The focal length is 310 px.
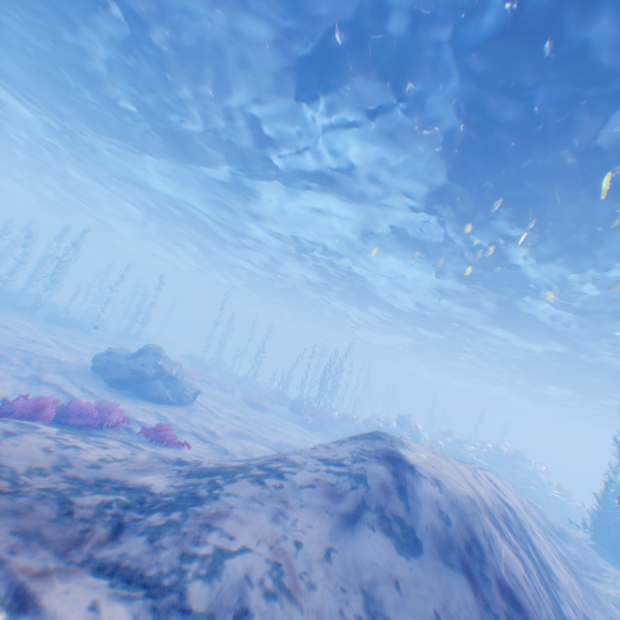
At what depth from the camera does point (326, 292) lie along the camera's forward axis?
34188 millimetres

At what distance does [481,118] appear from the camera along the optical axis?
30.5 ft

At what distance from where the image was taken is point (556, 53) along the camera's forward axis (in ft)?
23.6

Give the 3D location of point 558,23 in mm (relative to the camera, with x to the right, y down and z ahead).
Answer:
(5376, -6194, 6707)

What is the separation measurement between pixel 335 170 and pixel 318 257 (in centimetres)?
1131

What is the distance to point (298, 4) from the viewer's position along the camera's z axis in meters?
8.29

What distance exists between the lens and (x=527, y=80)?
7.93 metres

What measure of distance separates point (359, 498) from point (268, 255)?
1073 inches

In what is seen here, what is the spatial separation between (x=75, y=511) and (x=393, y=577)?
10.8ft

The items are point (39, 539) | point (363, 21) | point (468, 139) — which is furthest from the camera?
point (468, 139)

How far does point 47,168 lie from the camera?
30.5m

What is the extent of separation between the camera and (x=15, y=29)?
13.5 metres

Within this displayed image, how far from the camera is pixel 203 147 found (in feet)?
54.2

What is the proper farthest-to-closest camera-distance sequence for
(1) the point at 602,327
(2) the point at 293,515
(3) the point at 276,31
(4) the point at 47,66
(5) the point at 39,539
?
(1) the point at 602,327, (4) the point at 47,66, (3) the point at 276,31, (2) the point at 293,515, (5) the point at 39,539

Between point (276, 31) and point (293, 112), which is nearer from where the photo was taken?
point (276, 31)

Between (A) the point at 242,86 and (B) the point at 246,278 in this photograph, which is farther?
(B) the point at 246,278

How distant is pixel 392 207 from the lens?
15156mm

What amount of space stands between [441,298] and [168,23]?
21637 millimetres

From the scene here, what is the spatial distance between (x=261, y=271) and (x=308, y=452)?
33.0 m

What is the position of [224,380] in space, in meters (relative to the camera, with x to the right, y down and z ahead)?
(-7.75, 6.35, 28.02)

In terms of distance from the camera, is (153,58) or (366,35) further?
(153,58)

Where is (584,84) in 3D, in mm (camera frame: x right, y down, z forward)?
(6690, -5486, 7551)

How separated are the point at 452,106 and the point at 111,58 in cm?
1373
